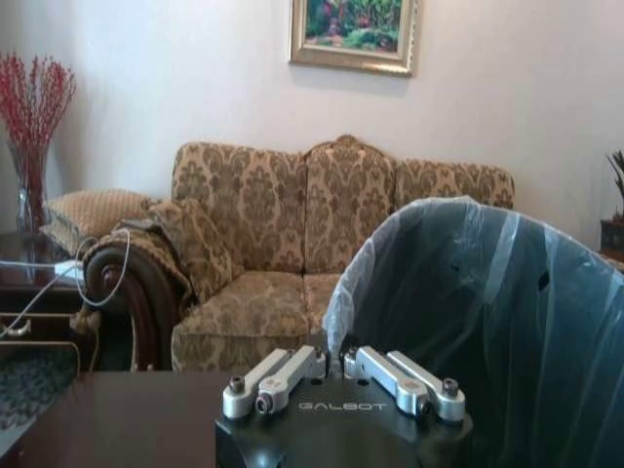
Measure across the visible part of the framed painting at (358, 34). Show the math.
True size ~ 80.5 cm
Edges: (290, 31), (415, 38)
Apparent size = sqrt((415 - 290)**2 + (38 - 31)**2) = 125 px
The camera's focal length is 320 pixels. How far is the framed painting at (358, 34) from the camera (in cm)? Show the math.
Depth = focal length * true size / apparent size = 320 * 80.5 / 125 = 206.1 cm
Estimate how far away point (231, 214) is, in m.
1.755
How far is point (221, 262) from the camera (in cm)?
148.4
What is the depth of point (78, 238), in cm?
146.9
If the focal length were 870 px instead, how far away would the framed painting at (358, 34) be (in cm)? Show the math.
Depth = focal length * true size / apparent size = 870 * 80.5 / 125 = 560.3 cm
